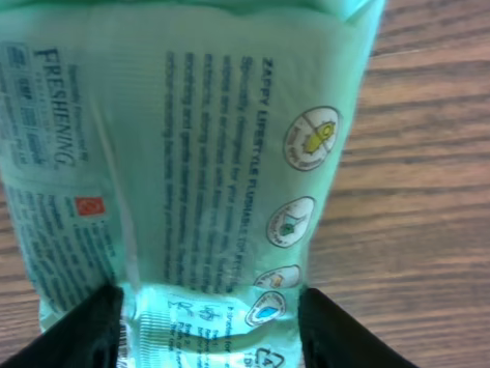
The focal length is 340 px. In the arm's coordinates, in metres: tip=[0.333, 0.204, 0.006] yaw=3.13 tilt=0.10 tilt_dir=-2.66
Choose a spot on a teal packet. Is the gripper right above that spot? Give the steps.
Teal packet: pixel (170, 103)
Spot straight below the gripper: (216, 304)
Error right in the image: about -0.010 m
Error up in the image: about 0.057 m
Image right, in the arm's axes = (cos(yaw), sin(yaw)) = (cos(3.13), sin(3.13)) = (-1.000, 0.012)
Image up, in the arm's axes = (-sin(yaw), cos(yaw)) = (-0.012, -1.000)
Move = error right * image right + error up * image up = -0.010 * (-1.000, 0.012) + 0.057 * (-0.012, -1.000) = (0.009, -0.057) m
New position = tip + move = (0.333, 0.204) + (0.009, -0.057) = (0.342, 0.147) m
Length of the move = sqrt(0.009^2 + (-0.057)^2) = 0.058 m
Lined up (within 0.02 m)? 0.058 >= 0.02, so no
